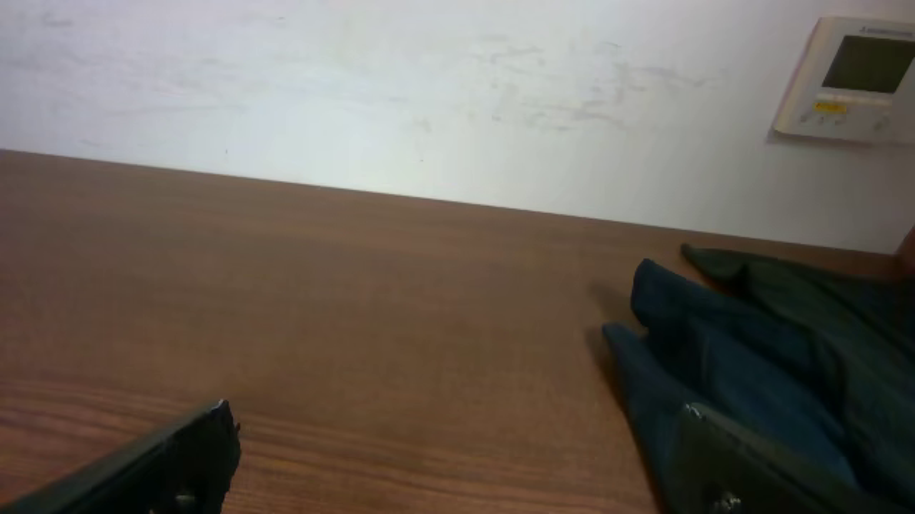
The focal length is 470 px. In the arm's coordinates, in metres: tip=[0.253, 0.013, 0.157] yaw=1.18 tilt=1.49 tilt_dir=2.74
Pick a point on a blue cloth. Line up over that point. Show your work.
Blue cloth: at (744, 386)
Where the gripper would land: below the picture
Gap right in the picture ≈ 0.210 m
Gap up in the picture ≈ 0.167 m
Picture right, in the arm's axes = (cos(yaw), sin(yaw)) = (cos(1.18), sin(1.18)) = (0.381, 0.925)
Picture up, in the arm's axes = (-sin(yaw), cos(yaw)) = (-0.925, 0.381)
Move = gap right × picture right + gap up × picture up = 0.210 × (0.381, 0.925) + 0.167 × (-0.925, 0.381) = (-0.074, 0.258) m
Goal = tip + move = (0.253, 0.013) + (-0.074, 0.258) = (0.179, 0.271) m
Distance to move = √((-0.074)² + 0.258²) = 0.268 m
Lined up already (within 0.02 m)? 0.268 ≥ 0.02, so no
